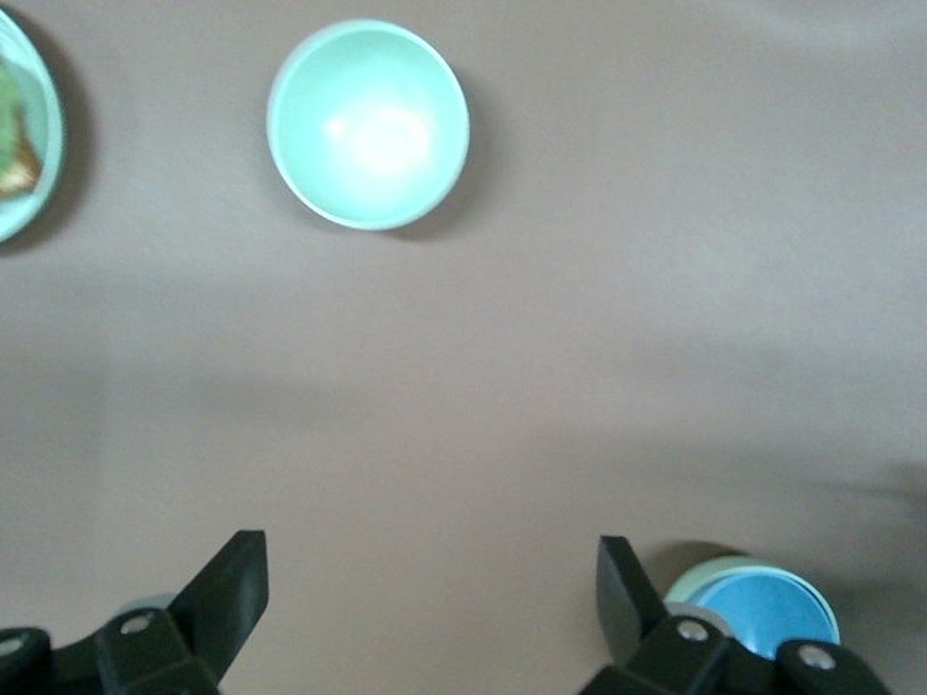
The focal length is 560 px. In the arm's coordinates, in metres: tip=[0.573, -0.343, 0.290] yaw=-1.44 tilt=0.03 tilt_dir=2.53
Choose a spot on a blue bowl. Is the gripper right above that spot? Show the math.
Blue bowl: pixel (762, 620)
Where the gripper would land: (463, 390)
Error right in the picture ≈ 0.235 m
Error up in the picture ≈ -0.183 m
Picture right, in the arm's axes = (cos(yaw), sin(yaw)) = (cos(-1.44), sin(-1.44)) = (0.130, -0.991)
Picture up, in the arm's axes = (-sin(yaw), cos(yaw)) = (0.991, 0.130)
Move = error right * picture right + error up * picture up = 0.235 * (0.130, -0.991) + (-0.183) * (0.991, 0.130) = (-0.151, -0.257) m
Target = tip + move = (0.573, -0.343) + (-0.151, -0.257) = (0.422, -0.600) m
Length of the move = sqrt((-0.151)^2 + (-0.257)^2) = 0.298 m
Lined up (within 0.02 m)? 0.298 >= 0.02, so no
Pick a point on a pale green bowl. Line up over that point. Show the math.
Pale green bowl: pixel (706, 578)
Where the gripper would land: (463, 390)
Error right in the picture ≈ 0.182 m
Error up in the picture ≈ -0.139 m
Picture right, in the arm's axes = (cos(yaw), sin(yaw)) = (cos(-1.44), sin(-1.44)) = (0.130, -0.991)
Picture up, in the arm's axes = (-sin(yaw), cos(yaw)) = (0.991, 0.130)
Move = error right * picture right + error up * picture up = 0.182 * (0.130, -0.991) + (-0.139) * (0.991, 0.130) = (-0.114, -0.198) m
Target = tip + move = (0.573, -0.343) + (-0.114, -0.198) = (0.459, -0.541) m
Length of the move = sqrt((-0.114)^2 + (-0.198)^2) = 0.228 m
Already lined up (within 0.02 m)? 0.228 >= 0.02, so no
